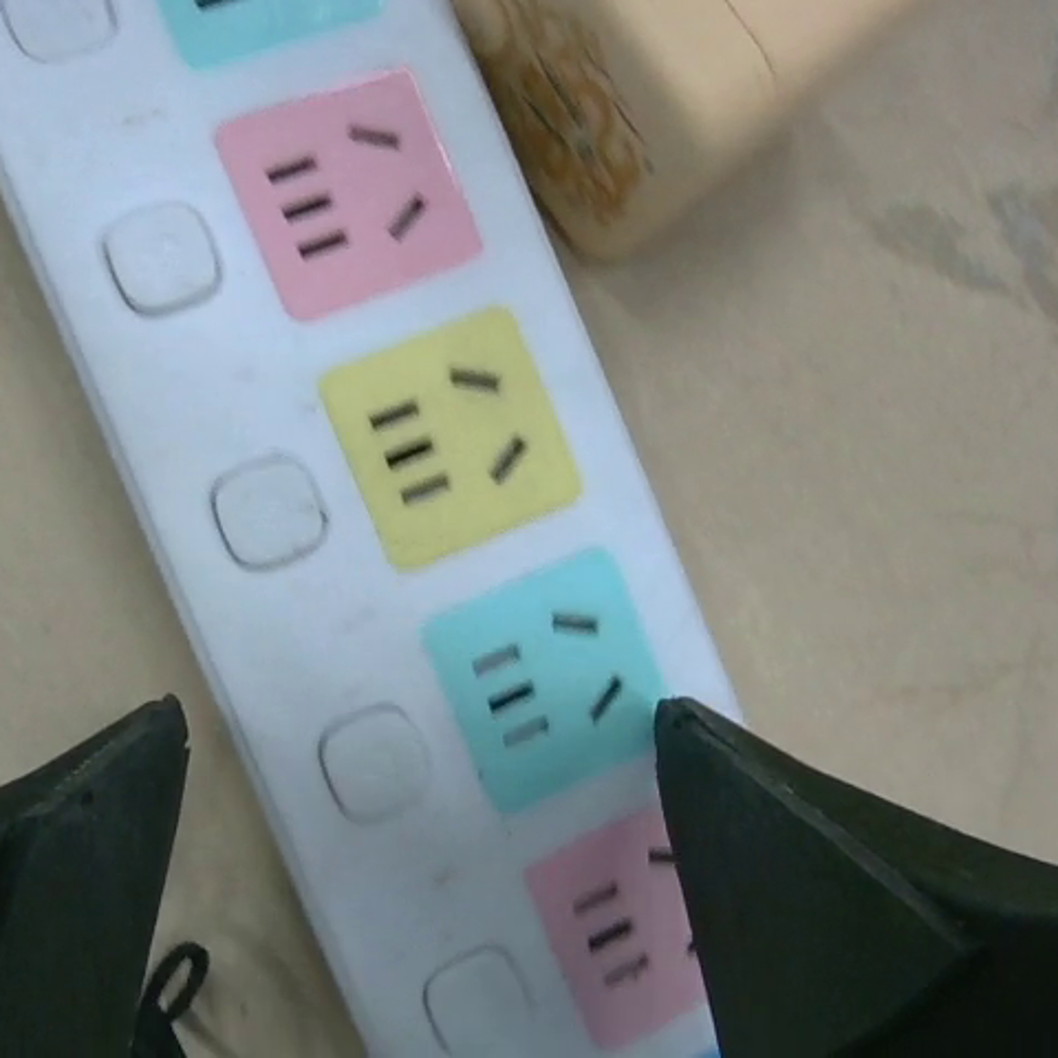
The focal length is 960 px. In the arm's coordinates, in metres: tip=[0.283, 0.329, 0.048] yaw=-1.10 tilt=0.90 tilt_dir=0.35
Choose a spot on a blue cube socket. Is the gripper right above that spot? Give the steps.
Blue cube socket: pixel (543, 660)
Going straight down, the gripper lands at: (422, 712)
Gap right in the picture ≈ 0.020 m
Gap up in the picture ≈ 0.008 m
Picture right, in the arm's axes = (cos(yaw), sin(yaw)) = (cos(-1.10), sin(-1.10)) = (0.454, -0.891)
Picture up, in the arm's axes = (-sin(yaw), cos(yaw)) = (0.891, 0.454)
Move = gap right × picture right + gap up × picture up = 0.020 × (0.454, -0.891) + 0.008 × (0.891, 0.454) = (0.016, -0.014) m
Goal = tip + move = (0.283, 0.329) + (0.016, -0.014) = (0.299, 0.315) m
Distance to move = √(0.016² + (-0.014)²) = 0.021 m
Lined up (within 0.02 m)? 0.021 ≥ 0.02, so no
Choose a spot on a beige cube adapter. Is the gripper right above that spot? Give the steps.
Beige cube adapter: pixel (646, 87)
Going straight down, the gripper lands at: (422, 712)
Gap right in the picture ≈ 0.030 m
Gap up in the picture ≈ 0.089 m
Picture right, in the arm's axes = (cos(yaw), sin(yaw)) = (cos(-1.10), sin(-1.10)) = (0.454, -0.891)
Picture up, in the arm's axes = (-sin(yaw), cos(yaw)) = (0.891, 0.454)
Move = gap right × picture right + gap up × picture up = 0.030 × (0.454, -0.891) + 0.089 × (0.891, 0.454) = (0.093, 0.014) m
Goal = tip + move = (0.283, 0.329) + (0.093, 0.014) = (0.376, 0.343) m
Distance to move = √(0.093² + 0.014²) = 0.094 m
Lined up (within 0.02 m)? 0.094 ≥ 0.02, so no
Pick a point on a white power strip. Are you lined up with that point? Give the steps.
White power strip: pixel (256, 175)
Going straight down, the gripper lands at: (422, 712)
Gap right in the picture ≈ -0.025 m
Gap up in the picture ≈ 0.082 m
Picture right, in the arm's axes = (cos(yaw), sin(yaw)) = (cos(-1.10), sin(-1.10)) = (0.454, -0.891)
Picture up, in the arm's axes = (-sin(yaw), cos(yaw)) = (0.891, 0.454)
Move = gap right × picture right + gap up × picture up = -0.025 × (0.454, -0.891) + 0.082 × (0.891, 0.454) = (0.062, 0.060) m
Goal = tip + move = (0.283, 0.329) + (0.062, 0.060) = (0.345, 0.389) m
Distance to move = √(0.062² + 0.060²) = 0.086 m
Lined up (within 0.02 m)? 0.086 ≥ 0.02, so no
